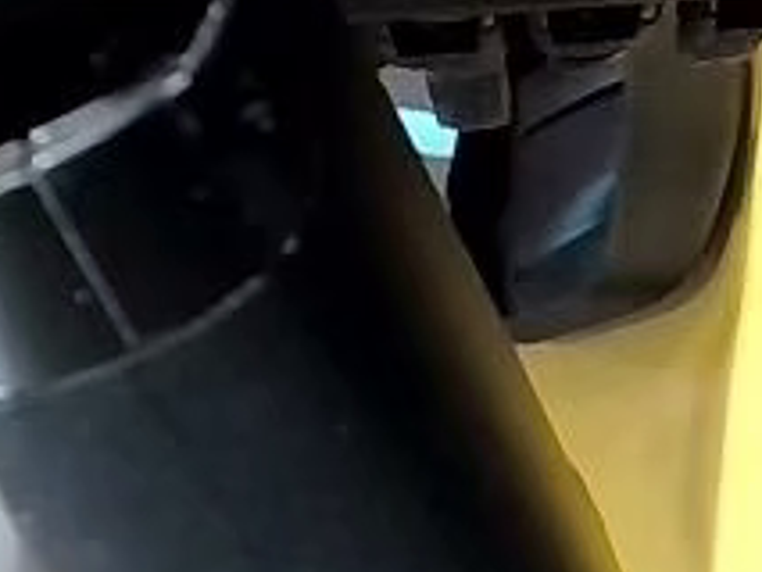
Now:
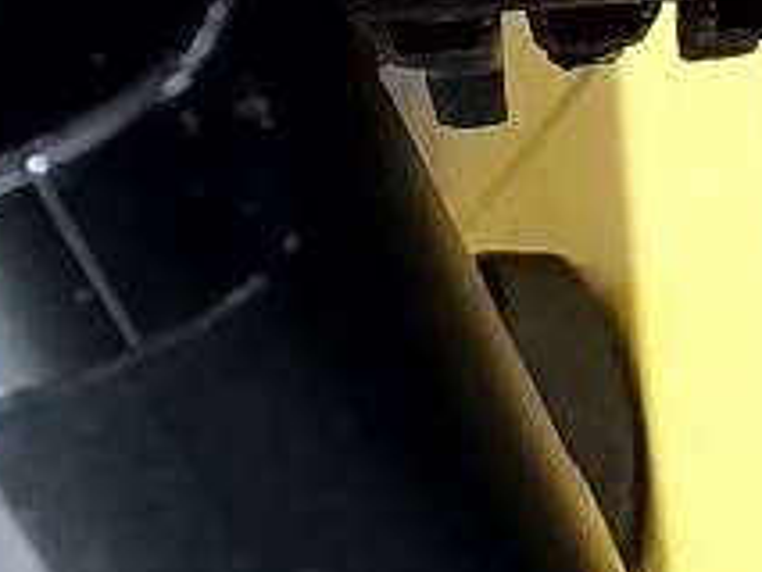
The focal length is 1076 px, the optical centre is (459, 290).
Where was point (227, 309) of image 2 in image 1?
on the gripper
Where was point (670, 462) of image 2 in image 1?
out of view
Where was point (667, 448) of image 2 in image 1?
out of view
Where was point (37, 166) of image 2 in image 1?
on the gripper
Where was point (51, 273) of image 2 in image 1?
on the gripper
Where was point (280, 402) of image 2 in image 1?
on the gripper
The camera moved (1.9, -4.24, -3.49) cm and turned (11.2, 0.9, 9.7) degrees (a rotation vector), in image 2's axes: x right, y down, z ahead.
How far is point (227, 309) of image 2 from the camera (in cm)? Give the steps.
In image 1: it moves with the camera, so can't triangulate
Depth: about 5.8 cm
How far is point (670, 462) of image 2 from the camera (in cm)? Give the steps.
In image 1: out of view, so can't triangulate
Depth: about 34.6 cm
